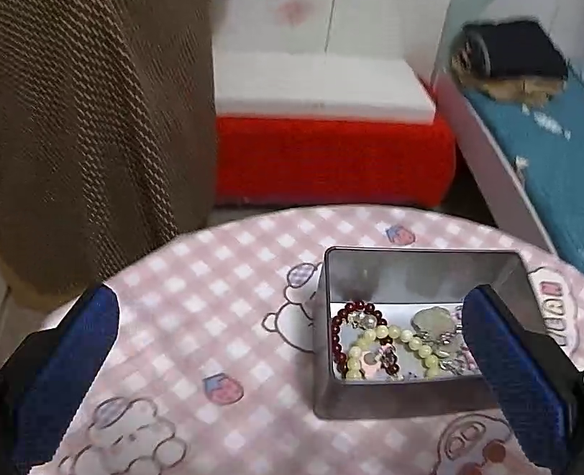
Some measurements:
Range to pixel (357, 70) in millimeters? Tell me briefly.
From the lens, pixel (357, 70) is about 1237 mm away.
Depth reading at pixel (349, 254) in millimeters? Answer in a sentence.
Seen from the camera, pixel (349, 254) lies at a depth of 286 mm.
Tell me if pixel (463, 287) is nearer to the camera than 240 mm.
no
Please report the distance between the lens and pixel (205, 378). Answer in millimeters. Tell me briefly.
The image puts pixel (205, 378) at a depth of 287 mm.
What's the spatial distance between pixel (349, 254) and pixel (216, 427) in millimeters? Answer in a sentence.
The real-world distance between pixel (349, 254) and pixel (216, 427) is approximately 142 mm.
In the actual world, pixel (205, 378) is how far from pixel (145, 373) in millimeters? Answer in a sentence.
The vector from pixel (205, 378) to pixel (145, 373) has a length of 41 mm.
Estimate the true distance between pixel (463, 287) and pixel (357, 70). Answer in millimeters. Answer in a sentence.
Measured point to point, pixel (463, 287) and pixel (357, 70) are 1062 mm apart.
